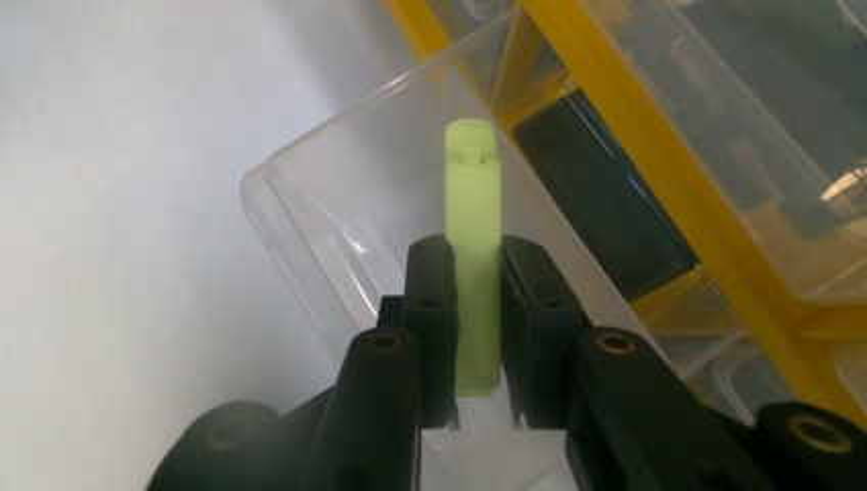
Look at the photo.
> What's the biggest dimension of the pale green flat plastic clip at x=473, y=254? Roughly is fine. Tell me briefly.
56mm or so.
